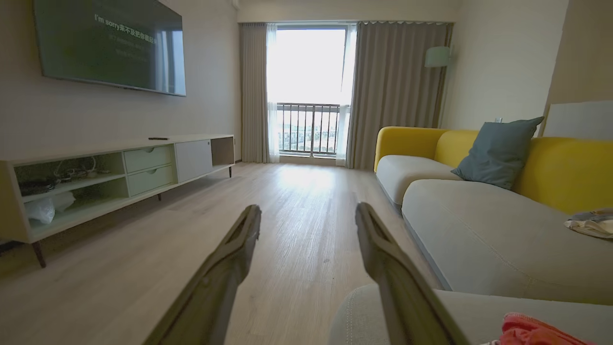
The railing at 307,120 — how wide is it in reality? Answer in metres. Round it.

approx. 0.91 m

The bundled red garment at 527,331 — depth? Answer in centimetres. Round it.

approx. 27 cm

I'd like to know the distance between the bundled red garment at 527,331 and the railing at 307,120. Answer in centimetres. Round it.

approx. 374 cm

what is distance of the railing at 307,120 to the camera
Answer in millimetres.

approx. 3858 mm

